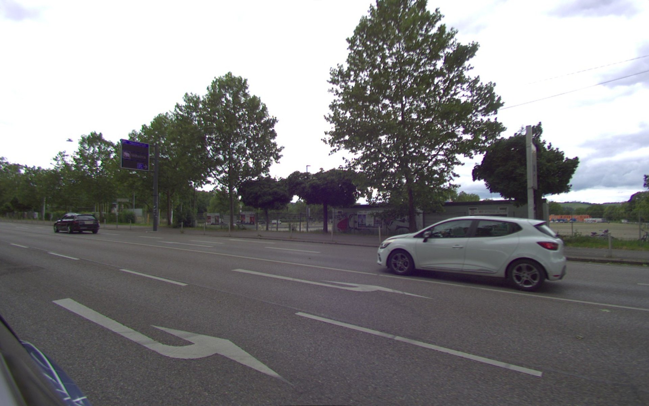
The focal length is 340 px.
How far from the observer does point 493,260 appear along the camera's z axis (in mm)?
6791

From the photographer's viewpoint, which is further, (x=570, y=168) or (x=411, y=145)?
(x=411, y=145)

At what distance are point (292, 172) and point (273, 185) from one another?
4.76 meters

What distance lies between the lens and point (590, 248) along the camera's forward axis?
19.4ft

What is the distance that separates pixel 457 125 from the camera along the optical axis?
19140mm

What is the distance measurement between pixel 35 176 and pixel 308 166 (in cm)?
4956

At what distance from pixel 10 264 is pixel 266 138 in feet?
74.0

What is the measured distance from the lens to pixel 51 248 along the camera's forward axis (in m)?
13.2

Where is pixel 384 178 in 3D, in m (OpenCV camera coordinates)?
(3.61, -1.27, 18.82)

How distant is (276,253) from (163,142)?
28.2 meters

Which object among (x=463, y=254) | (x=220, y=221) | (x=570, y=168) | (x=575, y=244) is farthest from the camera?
(x=220, y=221)

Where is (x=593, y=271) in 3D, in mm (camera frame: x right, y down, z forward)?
(4736, 1172, 5840)

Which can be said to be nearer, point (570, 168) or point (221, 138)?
point (570, 168)

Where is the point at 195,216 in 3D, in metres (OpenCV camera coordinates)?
(-13.26, 1.48, 35.97)

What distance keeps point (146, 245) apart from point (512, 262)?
1398cm

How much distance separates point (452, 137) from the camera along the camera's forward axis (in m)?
17.5

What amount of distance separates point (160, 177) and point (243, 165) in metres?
11.4

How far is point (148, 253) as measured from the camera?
37.3ft

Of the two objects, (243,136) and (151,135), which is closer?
(243,136)

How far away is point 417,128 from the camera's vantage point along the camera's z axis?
56.0 feet

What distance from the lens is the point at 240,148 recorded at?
104 ft

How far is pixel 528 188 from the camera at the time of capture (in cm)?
1619

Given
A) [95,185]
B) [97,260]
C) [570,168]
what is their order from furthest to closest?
[95,185], [570,168], [97,260]
